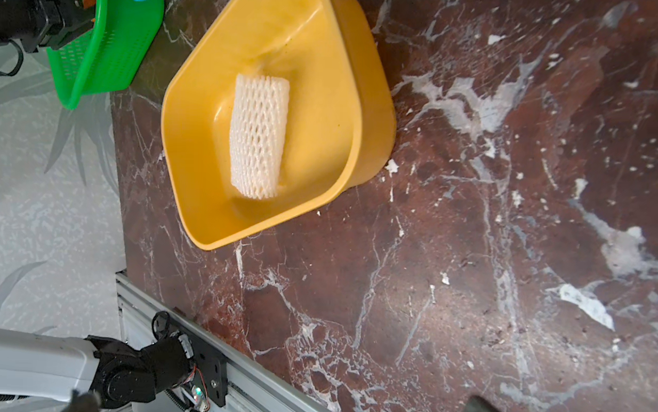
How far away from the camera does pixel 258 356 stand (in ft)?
1.362

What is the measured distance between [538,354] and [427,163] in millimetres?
125

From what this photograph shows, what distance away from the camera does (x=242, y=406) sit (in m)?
0.448

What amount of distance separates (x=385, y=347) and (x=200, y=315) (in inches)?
11.88

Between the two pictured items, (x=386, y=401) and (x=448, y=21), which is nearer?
(x=448, y=21)

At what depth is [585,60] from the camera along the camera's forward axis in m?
0.203

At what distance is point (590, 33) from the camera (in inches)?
7.89

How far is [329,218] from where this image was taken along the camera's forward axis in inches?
12.61

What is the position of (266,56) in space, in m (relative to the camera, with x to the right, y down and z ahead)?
(-0.061, -0.130, 0.329)

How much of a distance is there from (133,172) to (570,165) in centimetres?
60.5

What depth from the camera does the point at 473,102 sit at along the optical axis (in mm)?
237

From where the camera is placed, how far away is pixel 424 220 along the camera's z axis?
0.876 ft

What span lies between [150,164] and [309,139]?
0.350 meters

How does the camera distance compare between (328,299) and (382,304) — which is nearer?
(382,304)

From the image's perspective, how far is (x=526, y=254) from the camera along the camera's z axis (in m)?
0.231

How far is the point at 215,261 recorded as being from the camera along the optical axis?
0.453 meters

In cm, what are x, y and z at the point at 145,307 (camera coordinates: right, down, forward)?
(-34.2, 17.5, 62.6)

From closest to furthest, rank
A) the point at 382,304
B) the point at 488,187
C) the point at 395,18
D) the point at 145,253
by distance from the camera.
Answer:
1. the point at 488,187
2. the point at 395,18
3. the point at 382,304
4. the point at 145,253

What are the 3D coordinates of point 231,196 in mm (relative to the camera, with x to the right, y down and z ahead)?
(-114, -10, 399)

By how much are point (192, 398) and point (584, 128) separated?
1.796 feet

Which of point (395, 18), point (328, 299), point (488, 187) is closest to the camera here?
point (488, 187)

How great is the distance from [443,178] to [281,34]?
17.9 cm

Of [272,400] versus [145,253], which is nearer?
[272,400]
